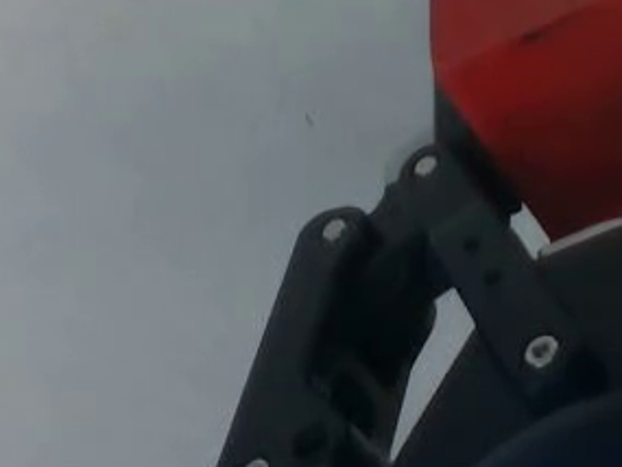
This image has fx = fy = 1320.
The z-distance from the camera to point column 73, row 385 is 60.5 cm.
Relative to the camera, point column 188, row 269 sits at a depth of 53.6 cm.
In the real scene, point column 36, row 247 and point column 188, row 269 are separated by 5.9 cm, point to point.
